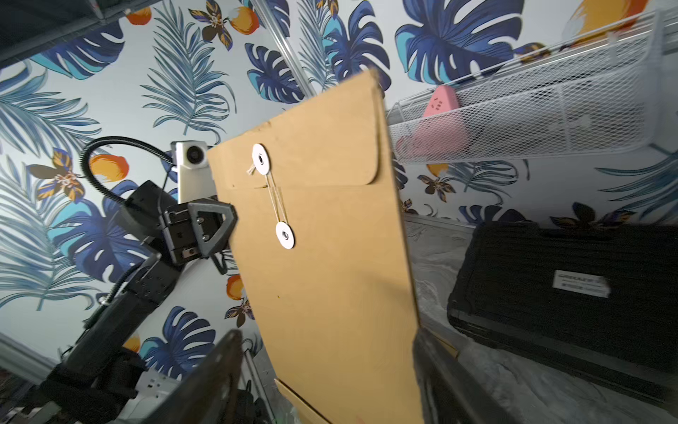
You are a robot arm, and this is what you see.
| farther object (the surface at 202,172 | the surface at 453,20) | The surface at 453,20 |
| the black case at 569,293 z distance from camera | 42 cm |
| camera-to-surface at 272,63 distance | 82 cm |
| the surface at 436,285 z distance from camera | 65 cm |
